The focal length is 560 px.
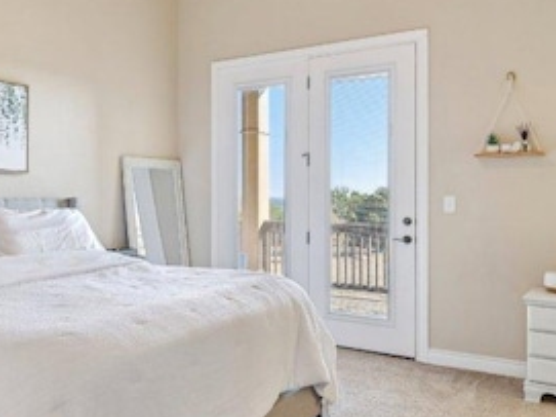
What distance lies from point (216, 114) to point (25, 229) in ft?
7.40

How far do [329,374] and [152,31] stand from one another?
3.53m

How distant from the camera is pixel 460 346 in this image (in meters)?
4.16

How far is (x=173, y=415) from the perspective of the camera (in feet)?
6.19

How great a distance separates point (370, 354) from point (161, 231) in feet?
6.75

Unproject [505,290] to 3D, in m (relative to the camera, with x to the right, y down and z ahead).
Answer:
(1.54, 0.55, 4.01)

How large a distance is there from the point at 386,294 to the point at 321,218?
0.78 meters

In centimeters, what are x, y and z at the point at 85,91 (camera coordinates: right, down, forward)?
(-155, -94, 436)

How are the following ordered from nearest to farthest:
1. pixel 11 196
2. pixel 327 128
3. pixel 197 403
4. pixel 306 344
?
pixel 197 403
pixel 306 344
pixel 11 196
pixel 327 128

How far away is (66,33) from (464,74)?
9.73 ft

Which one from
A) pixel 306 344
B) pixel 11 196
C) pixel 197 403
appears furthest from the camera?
pixel 11 196

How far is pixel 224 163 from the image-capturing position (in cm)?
511

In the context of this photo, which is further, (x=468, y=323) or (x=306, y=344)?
(x=468, y=323)

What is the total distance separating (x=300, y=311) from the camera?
2.83 m

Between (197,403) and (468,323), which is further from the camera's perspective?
(468,323)

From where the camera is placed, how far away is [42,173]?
4.02m

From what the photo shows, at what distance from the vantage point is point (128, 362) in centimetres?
174

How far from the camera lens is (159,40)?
16.8 feet

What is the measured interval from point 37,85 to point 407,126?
8.99ft

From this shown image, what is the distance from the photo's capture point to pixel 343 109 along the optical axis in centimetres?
452

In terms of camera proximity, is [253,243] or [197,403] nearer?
[197,403]

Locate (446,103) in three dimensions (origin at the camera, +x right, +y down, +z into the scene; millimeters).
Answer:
(1191, -760, 4144)

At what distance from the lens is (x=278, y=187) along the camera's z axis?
4.84 metres
